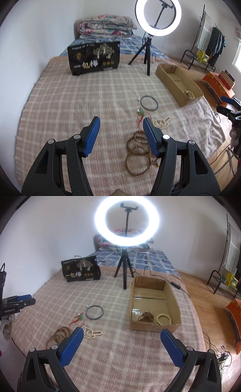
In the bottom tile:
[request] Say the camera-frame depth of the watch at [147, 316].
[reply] 31.3 cm
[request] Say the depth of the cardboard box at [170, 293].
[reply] 36.3 cm
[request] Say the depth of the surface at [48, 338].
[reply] 25.3 cm
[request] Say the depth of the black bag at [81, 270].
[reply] 48.9 cm
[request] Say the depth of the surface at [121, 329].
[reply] 30.1 cm
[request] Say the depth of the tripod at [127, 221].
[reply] 28.6 cm
